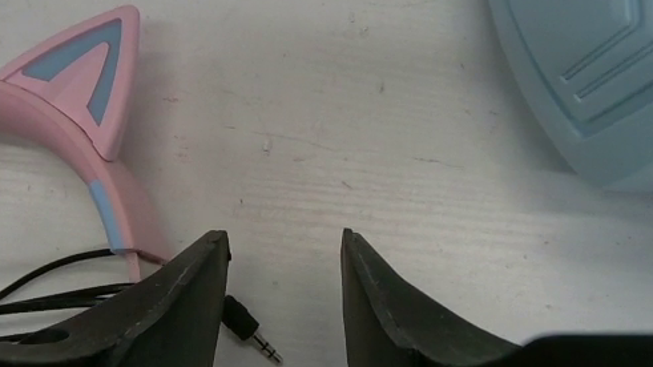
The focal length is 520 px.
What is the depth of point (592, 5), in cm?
12.9
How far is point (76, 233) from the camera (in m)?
0.187
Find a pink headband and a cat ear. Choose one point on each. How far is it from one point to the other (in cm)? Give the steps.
Pink headband: at (60, 96), depth ~ 16.4 cm
Cat ear: at (79, 69), depth ~ 16.6 cm
Offset across the image ~ 1.0 cm
Depth offset = 16.6 - 16.4 = 0.2 cm
Total distance = sqrt(offset across the image**2 + depth offset**2) = sqrt(1.0**2 + 0.2**2) = 1.0 cm
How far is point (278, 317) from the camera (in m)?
0.179
